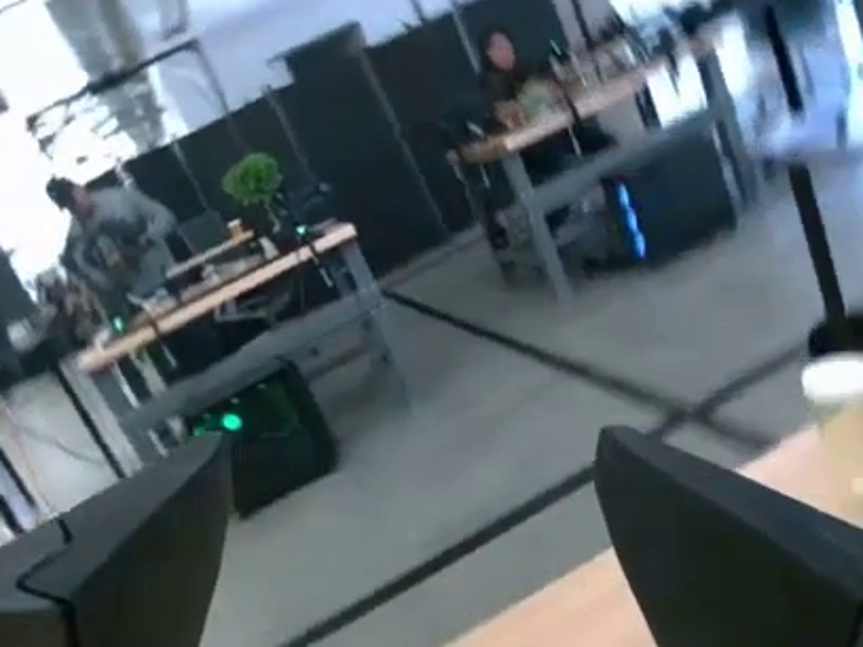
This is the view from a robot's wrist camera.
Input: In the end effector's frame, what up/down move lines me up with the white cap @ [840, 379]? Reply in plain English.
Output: Move the gripper 59mm down.
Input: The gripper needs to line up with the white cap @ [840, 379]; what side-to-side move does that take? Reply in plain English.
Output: 201mm to the right.
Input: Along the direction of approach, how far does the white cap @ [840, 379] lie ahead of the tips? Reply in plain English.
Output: Roughly 172mm.
